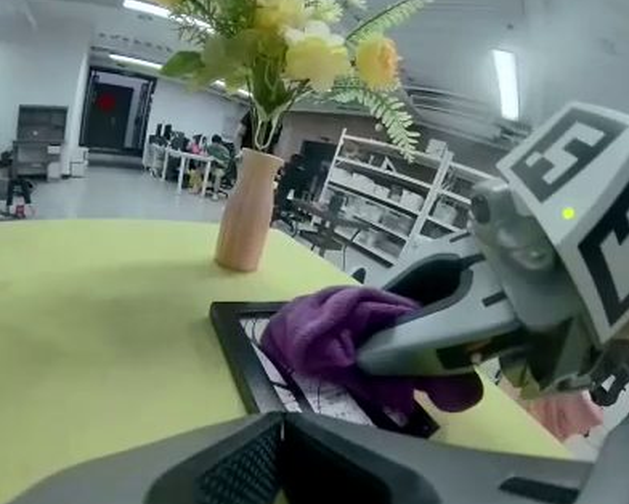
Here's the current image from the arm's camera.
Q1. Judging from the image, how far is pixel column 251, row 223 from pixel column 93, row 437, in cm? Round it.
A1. 23 centimeters

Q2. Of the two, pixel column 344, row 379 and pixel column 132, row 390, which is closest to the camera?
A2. Pixel column 132, row 390

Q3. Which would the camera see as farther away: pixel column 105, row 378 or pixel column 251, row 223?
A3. Pixel column 251, row 223

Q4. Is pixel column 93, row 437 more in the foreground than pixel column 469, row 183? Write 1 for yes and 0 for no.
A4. 1

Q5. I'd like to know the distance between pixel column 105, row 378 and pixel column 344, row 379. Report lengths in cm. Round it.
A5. 14 centimeters

